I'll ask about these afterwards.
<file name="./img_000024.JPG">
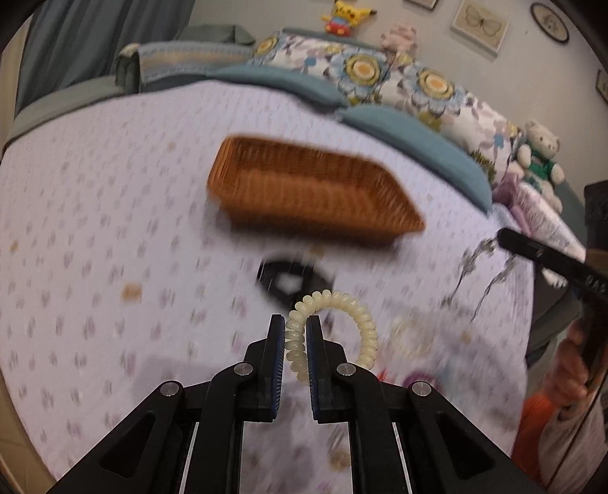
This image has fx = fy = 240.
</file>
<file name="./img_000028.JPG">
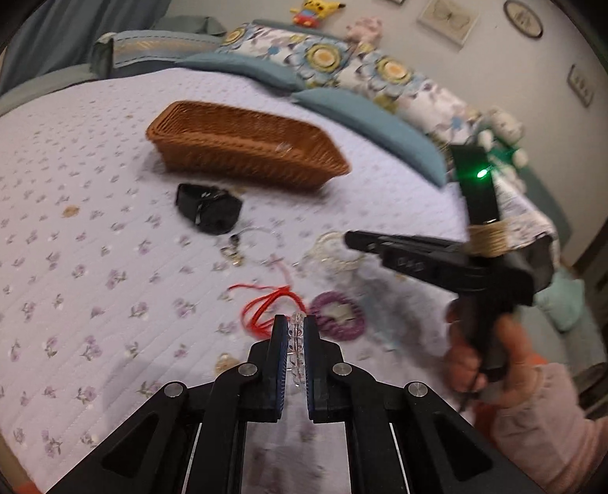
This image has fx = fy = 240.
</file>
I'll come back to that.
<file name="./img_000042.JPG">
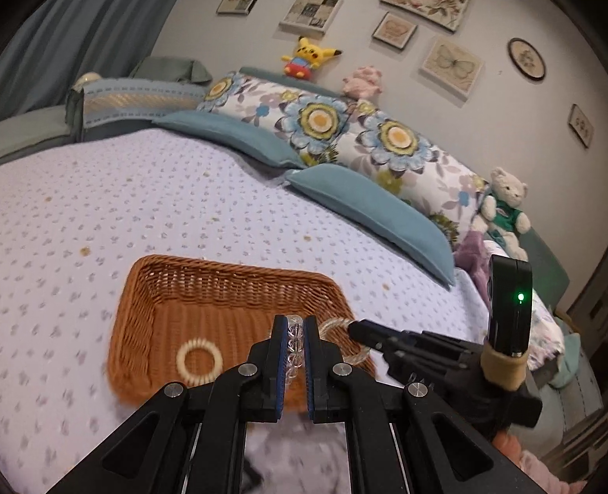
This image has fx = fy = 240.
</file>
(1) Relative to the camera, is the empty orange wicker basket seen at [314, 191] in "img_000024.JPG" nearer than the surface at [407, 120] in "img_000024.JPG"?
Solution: yes
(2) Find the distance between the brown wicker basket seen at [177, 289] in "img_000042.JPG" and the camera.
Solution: 28.3 centimetres
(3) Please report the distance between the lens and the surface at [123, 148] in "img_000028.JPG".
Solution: 27.3 centimetres
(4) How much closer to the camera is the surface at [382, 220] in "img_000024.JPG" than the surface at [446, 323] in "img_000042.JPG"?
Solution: 24.9 centimetres
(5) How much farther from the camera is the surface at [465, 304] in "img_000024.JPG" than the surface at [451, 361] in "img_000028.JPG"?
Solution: 13.7 centimetres
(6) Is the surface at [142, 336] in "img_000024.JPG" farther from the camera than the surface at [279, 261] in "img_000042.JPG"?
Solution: no
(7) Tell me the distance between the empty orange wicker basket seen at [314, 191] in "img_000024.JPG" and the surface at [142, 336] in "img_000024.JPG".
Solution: 31.4 centimetres
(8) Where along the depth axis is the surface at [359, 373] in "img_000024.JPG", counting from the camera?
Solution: 7.4 centimetres
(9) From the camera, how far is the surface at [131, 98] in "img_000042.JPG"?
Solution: 66.0 centimetres
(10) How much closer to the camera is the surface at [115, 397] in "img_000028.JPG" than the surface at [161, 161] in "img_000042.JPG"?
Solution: 50.6 centimetres
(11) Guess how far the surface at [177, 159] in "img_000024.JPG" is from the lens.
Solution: 36.0 centimetres
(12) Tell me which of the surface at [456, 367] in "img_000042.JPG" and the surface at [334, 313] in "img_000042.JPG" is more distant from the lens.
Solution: the surface at [334, 313] in "img_000042.JPG"
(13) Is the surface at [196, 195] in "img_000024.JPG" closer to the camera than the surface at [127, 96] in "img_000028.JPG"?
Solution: yes
